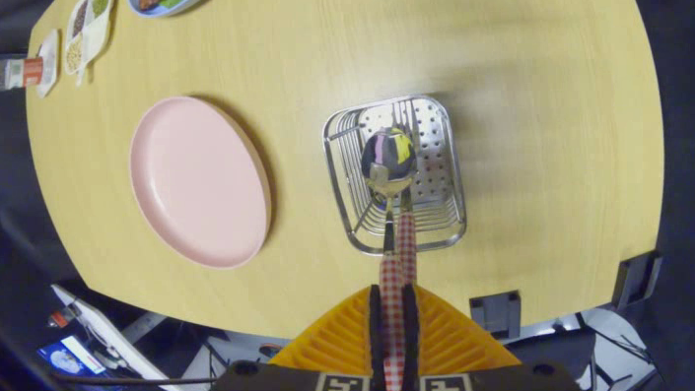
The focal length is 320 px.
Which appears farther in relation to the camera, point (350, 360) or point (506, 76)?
point (506, 76)

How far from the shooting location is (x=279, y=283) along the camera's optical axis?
379 millimetres

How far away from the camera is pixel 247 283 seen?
39.3 cm

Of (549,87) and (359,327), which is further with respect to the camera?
(549,87)

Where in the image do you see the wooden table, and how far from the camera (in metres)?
[528, 87], 0.232 metres

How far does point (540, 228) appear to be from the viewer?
27.6cm

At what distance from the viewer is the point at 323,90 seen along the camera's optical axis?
0.28 metres

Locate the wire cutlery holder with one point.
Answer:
[442, 184]

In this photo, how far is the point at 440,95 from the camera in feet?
0.83

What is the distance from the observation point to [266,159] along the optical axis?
0.32 meters

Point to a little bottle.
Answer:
(11, 74)

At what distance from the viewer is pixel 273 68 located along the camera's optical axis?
0.918ft

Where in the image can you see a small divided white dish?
[90, 23]

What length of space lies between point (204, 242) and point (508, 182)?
1.146 feet

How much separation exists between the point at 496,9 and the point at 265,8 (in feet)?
0.73

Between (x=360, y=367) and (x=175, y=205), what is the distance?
354 millimetres

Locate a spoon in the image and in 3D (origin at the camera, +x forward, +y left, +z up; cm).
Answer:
(386, 158), at (18.8, -2.3, 2.6)

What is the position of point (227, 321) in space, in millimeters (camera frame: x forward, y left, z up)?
(442, 198, -235)

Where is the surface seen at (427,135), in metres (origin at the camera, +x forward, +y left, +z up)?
(0.264, -0.068, 0.059)

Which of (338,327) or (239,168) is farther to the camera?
(239,168)

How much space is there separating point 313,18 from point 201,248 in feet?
1.05

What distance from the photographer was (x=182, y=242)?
0.36m

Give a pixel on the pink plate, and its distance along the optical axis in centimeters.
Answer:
[198, 180], 34.0 centimeters
